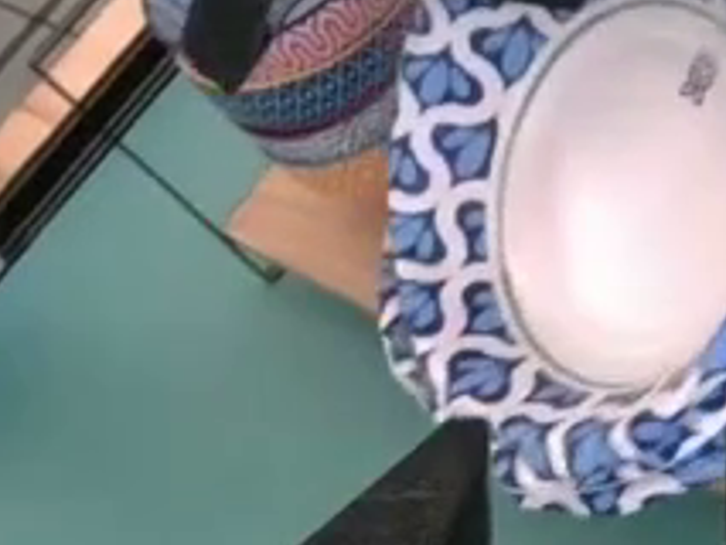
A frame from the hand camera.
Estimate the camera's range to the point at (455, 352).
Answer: 392 mm
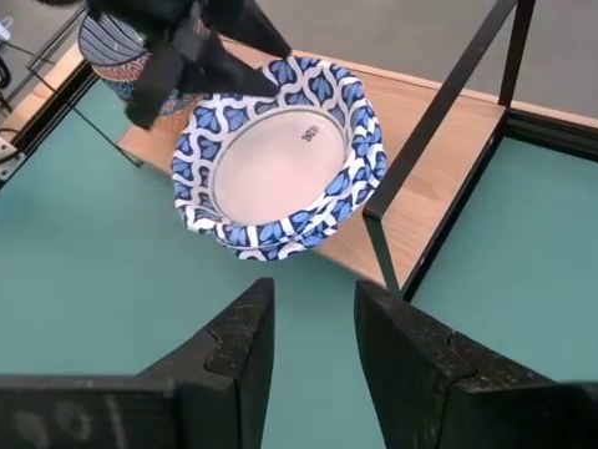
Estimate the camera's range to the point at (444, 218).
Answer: 346 mm
